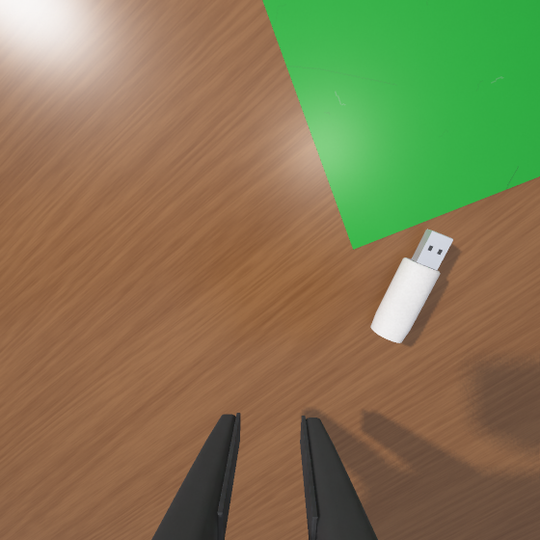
### If we only count the gripper's forward direction, how far is the surface at [171, 108] from the fingertips?
31mm along the approach axis.

### The plug at [411, 287] - up or down from the gripper axis in the wrist image?
That's a move up.

### Which of the surface at [175, 5] or the surface at [425, 304] is nearest the gripper's fingertips?
The closer one is the surface at [425, 304].

### I'm the arm. In my wrist camera, how far is the surface at [171, 108] above or below where I'm pointing?
101mm up.

